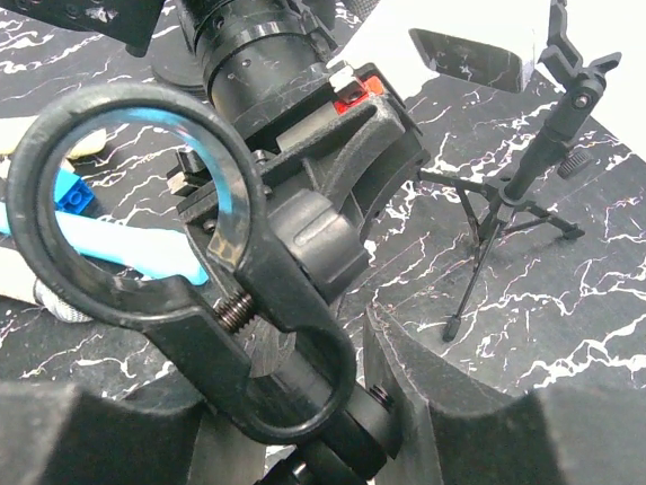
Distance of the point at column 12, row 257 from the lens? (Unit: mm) 368 mm
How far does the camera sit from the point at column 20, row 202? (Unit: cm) 5.6 cm
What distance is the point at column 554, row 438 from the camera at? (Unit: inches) 1.3 in
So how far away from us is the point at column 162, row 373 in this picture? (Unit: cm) 36.5 cm
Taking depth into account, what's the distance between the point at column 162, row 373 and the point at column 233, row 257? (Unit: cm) 32.9 cm
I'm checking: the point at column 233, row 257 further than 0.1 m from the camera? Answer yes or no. no
